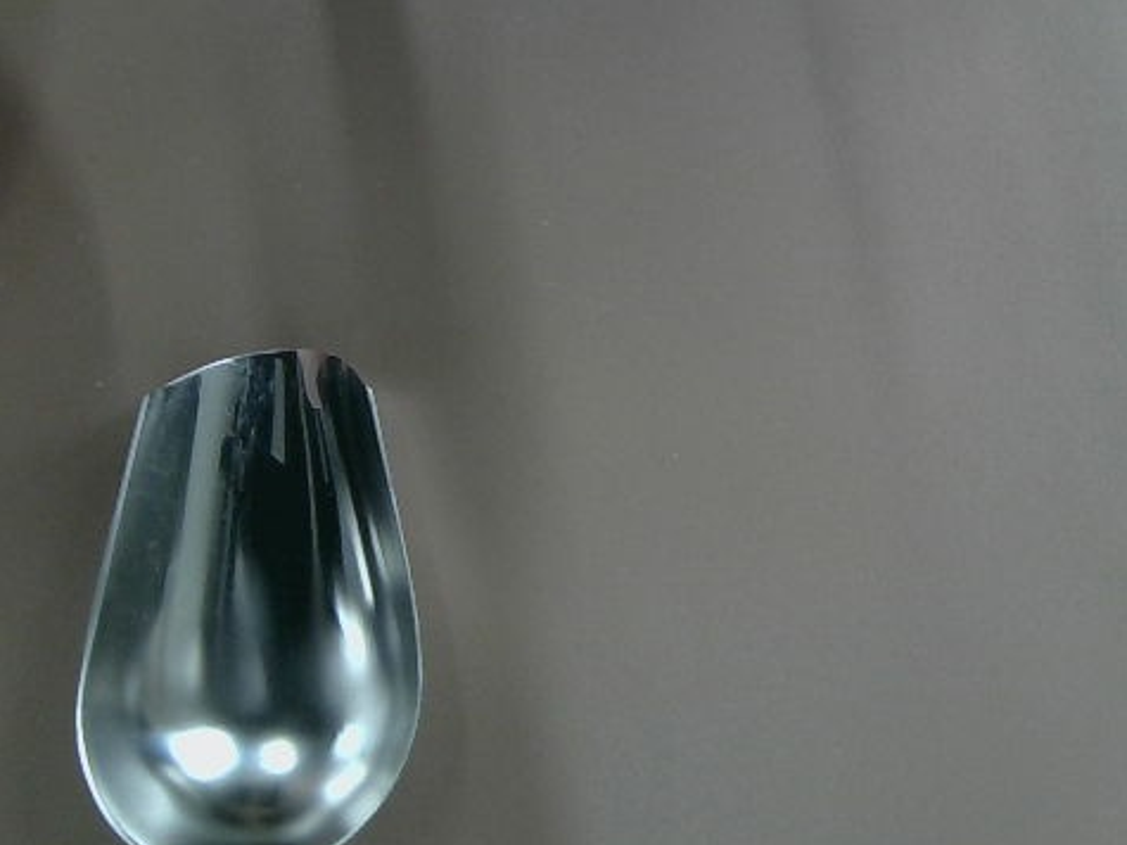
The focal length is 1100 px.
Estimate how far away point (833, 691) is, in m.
0.348
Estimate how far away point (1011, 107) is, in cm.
35.5
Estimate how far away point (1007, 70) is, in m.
0.356
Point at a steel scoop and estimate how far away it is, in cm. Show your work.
Location: (250, 675)
Opposite edges: (93, 611), (414, 611)
Span in pixels = 414 - 93 = 321 px
Actual span ≈ 9.1 cm
Distance = focal length · actual span / span in pixels = 1100 · 9.1 / 321 = 31.2 cm
